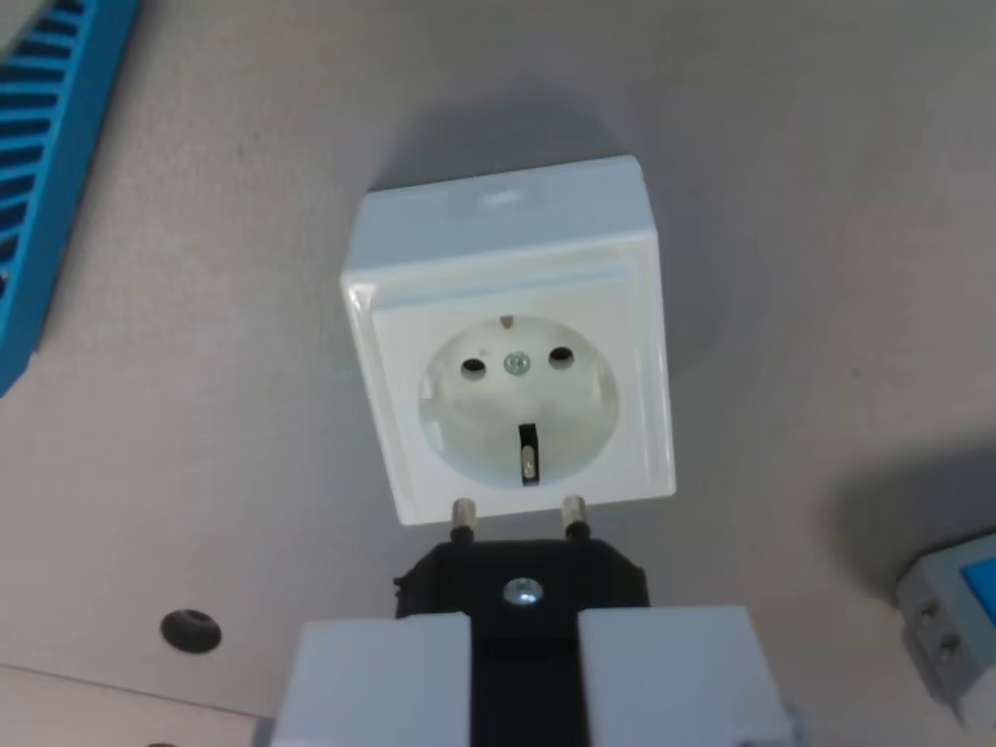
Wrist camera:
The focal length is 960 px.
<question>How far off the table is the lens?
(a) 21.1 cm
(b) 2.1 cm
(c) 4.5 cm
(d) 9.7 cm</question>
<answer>(a) 21.1 cm</answer>
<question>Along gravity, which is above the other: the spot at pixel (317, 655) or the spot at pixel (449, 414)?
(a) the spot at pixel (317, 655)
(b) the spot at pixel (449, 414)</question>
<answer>(a) the spot at pixel (317, 655)</answer>
